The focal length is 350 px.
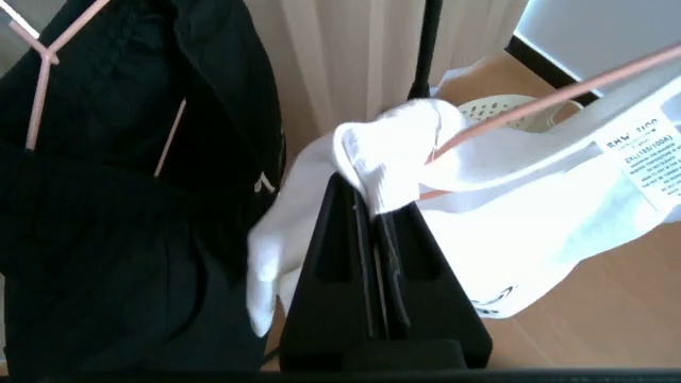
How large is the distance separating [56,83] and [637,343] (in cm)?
137.7

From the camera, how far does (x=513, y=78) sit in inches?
55.49

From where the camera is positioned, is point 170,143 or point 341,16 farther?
point 341,16

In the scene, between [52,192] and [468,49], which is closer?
[52,192]

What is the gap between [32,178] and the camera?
202 mm

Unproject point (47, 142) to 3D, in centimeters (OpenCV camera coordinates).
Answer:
(-20.0, -3.4, 23.6)

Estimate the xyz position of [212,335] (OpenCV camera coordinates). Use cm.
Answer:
(-11.5, 13.3, 31.6)

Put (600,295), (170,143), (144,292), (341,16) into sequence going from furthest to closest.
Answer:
(600,295) → (341,16) → (170,143) → (144,292)

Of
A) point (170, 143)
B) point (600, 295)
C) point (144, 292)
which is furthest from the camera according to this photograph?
point (600, 295)

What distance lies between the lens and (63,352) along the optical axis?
0.234 metres

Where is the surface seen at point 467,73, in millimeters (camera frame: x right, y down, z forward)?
(550, -495, 1436)

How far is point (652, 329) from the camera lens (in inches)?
38.38

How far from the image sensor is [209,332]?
1.019 feet

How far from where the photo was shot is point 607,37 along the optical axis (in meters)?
1.110

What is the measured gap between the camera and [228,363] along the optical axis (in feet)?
1.141

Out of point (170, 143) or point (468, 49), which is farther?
point (468, 49)

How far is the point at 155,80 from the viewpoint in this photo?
324 mm

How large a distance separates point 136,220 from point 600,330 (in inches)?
49.10

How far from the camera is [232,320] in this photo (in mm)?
332

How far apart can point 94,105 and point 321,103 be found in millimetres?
779

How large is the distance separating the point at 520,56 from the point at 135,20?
152.5 centimetres

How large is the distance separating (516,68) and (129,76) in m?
1.522

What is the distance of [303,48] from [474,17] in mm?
668
